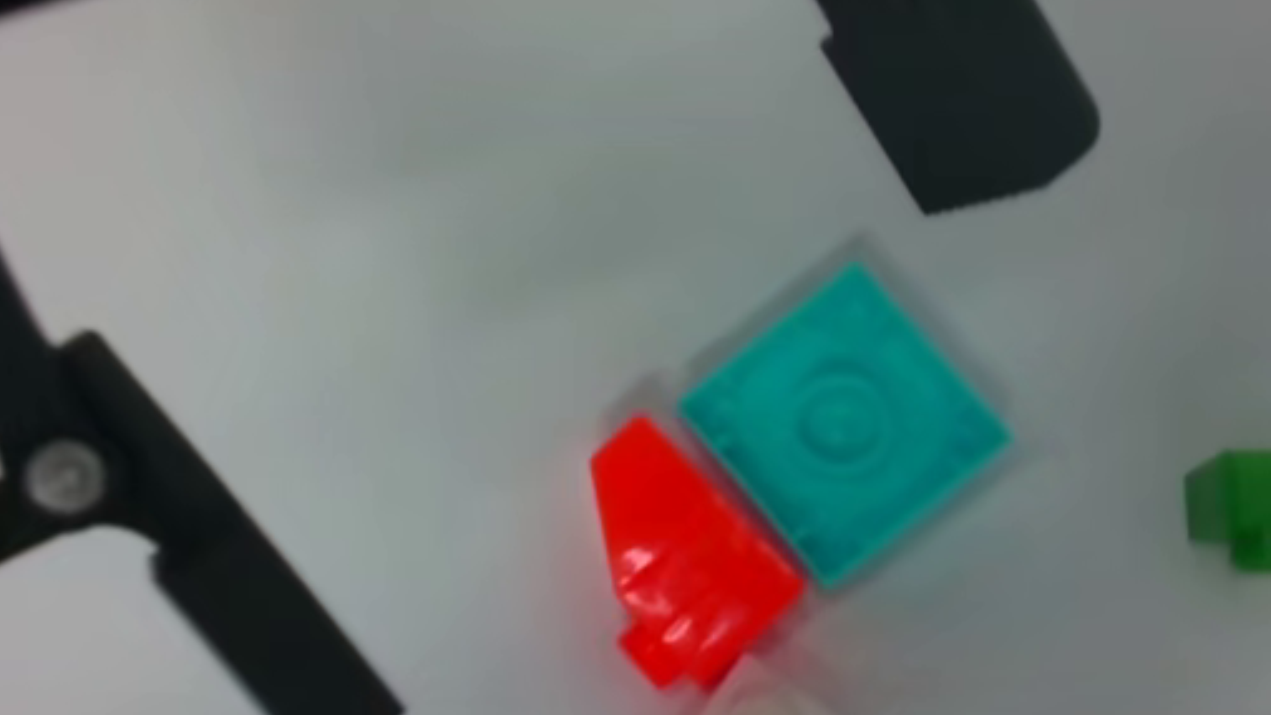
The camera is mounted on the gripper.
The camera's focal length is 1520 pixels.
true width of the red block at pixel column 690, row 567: 2.0 centimetres
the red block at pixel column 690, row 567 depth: 19.7 centimetres
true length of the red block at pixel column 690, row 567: 2.9 centimetres
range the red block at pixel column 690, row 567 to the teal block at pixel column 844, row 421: 2.9 centimetres
